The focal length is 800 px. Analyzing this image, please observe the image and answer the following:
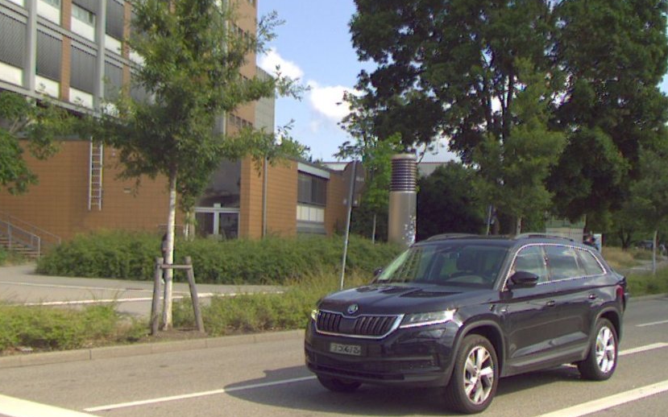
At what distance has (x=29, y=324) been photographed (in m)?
10.3

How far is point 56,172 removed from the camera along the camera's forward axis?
32716 mm

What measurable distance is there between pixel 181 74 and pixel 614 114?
103ft

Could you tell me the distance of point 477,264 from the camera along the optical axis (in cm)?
1034

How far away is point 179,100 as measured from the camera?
39.1 feet

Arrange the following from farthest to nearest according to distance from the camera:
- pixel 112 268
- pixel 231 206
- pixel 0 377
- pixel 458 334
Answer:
1. pixel 231 206
2. pixel 112 268
3. pixel 0 377
4. pixel 458 334

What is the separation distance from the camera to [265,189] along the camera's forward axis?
34.1m

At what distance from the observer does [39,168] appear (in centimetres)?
3276

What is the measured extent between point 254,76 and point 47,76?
2947 centimetres

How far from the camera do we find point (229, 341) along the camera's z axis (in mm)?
12362

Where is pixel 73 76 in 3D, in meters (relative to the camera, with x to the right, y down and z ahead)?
(-13.82, -6.76, 41.60)

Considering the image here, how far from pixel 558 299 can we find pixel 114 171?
7.53 meters

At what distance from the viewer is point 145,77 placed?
11841 millimetres

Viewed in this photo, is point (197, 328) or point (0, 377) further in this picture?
point (197, 328)

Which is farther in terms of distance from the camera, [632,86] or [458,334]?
[632,86]

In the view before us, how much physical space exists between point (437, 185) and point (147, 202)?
990 inches

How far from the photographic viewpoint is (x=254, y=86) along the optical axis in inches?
513

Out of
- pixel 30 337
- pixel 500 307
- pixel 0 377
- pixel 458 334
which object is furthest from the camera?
pixel 30 337

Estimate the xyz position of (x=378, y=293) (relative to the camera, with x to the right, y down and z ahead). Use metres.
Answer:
(0.41, 0.78, 7.64)

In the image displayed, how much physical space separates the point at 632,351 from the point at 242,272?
45.7 feet

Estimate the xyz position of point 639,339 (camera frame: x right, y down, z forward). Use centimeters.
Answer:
(502, 211, 1369)

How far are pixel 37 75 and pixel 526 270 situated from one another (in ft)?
115

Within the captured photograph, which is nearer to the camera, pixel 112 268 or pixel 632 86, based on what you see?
pixel 112 268
